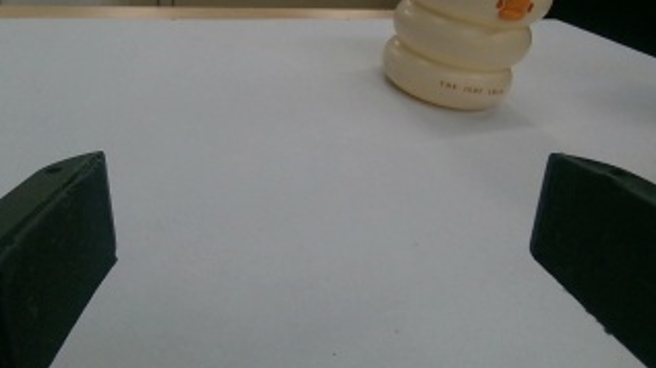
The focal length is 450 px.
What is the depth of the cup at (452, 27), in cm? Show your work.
Physical size: about 9.8 cm
Endpoints: (397, 11), (527, 50)
Apparent size = sqrt((527 - 397)^2 + (50 - 11)^2) = 136 px
Depth = focal length * physical size / apparent size = 450 * 9.8 / 136 = 32.4 cm
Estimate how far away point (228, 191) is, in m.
0.23
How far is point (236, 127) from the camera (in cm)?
28.3
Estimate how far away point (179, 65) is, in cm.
34.4
